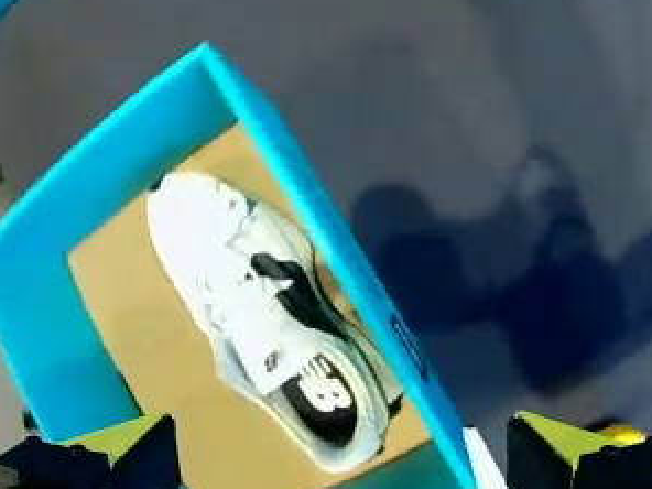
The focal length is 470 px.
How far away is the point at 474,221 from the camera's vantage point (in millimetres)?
402

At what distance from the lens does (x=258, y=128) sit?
29.2 cm

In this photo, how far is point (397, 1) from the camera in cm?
41.4

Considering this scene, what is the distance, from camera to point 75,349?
417 mm

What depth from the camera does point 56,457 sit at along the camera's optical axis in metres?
0.073

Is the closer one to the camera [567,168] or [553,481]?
[553,481]

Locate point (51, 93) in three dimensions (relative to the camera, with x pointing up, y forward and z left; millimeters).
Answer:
(187, 487, 343)

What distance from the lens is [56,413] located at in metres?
0.347

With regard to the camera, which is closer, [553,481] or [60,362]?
[553,481]

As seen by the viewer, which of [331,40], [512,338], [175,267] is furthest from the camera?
[331,40]

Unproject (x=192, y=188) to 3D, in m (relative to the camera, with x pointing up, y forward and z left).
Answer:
(0.047, 0.378, 0.112)

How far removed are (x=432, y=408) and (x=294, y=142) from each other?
26.7 centimetres

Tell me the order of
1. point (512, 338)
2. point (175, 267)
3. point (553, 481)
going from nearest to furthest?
point (553, 481)
point (175, 267)
point (512, 338)

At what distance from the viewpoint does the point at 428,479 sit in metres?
0.336

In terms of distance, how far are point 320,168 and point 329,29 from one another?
14.2 cm

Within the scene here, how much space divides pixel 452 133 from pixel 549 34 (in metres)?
0.150

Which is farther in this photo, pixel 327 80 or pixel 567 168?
pixel 327 80

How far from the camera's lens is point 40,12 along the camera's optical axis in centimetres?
49.7

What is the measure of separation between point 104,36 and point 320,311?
1.357 feet

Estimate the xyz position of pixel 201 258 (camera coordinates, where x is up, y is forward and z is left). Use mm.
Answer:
(-11, 356, 97)

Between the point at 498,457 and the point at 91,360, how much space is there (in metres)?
0.419

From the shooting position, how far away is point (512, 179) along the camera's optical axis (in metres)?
0.396

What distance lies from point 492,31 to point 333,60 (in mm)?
158
